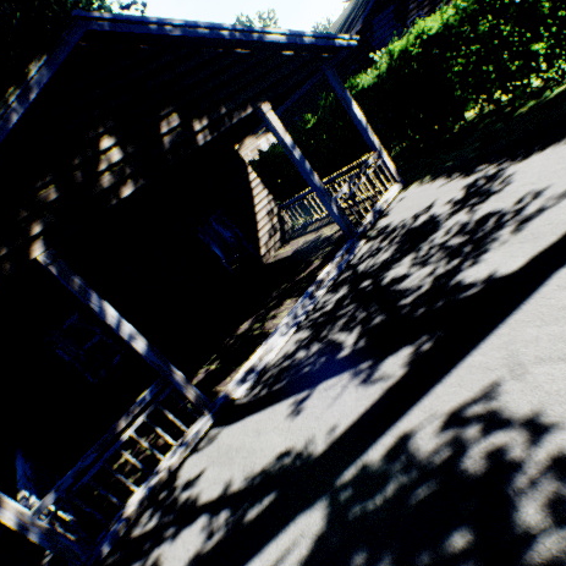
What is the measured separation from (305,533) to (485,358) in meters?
2.43

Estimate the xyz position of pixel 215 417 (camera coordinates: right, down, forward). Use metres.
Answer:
(-1.09, 2.24, 6.53)

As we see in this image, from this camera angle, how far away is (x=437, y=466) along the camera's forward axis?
3188 millimetres

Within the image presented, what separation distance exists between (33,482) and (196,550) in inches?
178

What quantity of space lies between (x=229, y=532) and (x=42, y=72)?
6.24 metres

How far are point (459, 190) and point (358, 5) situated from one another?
669 inches

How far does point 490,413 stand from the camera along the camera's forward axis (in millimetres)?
3233

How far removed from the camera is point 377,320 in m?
5.77

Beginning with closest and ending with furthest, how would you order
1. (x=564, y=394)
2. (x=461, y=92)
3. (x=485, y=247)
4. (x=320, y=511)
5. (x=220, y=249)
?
(x=564, y=394)
(x=320, y=511)
(x=485, y=247)
(x=461, y=92)
(x=220, y=249)

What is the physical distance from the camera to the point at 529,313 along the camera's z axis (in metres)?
3.84

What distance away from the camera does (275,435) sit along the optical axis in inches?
203

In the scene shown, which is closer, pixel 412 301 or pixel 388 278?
pixel 412 301

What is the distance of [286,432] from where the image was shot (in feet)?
16.6

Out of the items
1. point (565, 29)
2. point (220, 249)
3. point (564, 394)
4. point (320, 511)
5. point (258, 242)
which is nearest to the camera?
point (564, 394)

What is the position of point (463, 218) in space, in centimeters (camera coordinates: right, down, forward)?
(316, -111, 658)

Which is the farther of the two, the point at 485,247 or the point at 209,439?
the point at 209,439

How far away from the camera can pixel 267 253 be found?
44.9 feet

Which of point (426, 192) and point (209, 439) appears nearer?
point (209, 439)

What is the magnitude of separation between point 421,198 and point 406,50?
14.7 feet

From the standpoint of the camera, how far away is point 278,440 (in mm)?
5028

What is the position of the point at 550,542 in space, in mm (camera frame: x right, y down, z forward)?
(1671, 1621, 2244)

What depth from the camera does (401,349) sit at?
4819 millimetres

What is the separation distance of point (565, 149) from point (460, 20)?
4901 mm
